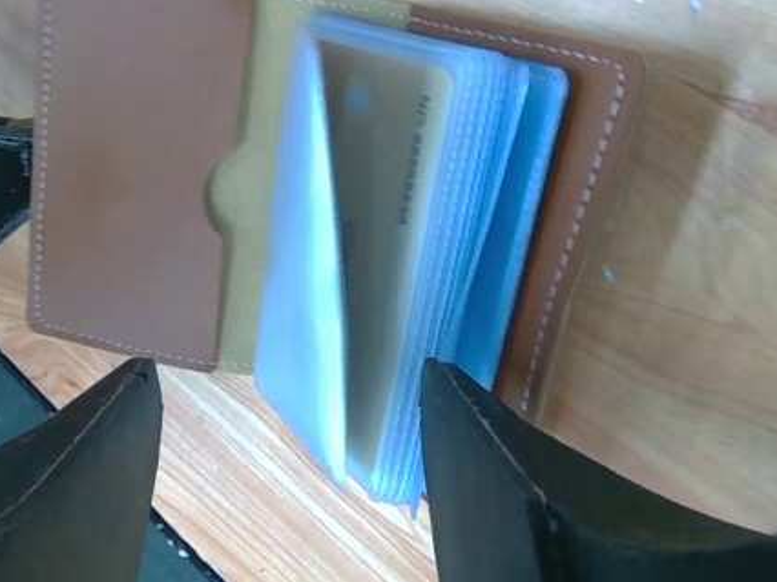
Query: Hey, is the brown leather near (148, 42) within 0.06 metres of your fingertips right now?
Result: Nope
